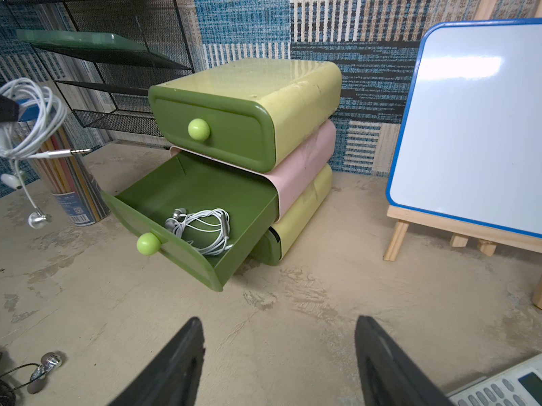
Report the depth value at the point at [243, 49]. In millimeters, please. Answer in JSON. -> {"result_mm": 523}
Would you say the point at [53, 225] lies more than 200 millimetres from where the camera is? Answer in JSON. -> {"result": true}
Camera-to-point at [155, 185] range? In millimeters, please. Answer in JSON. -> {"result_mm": 359}
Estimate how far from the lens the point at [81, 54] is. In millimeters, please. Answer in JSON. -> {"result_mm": 567}
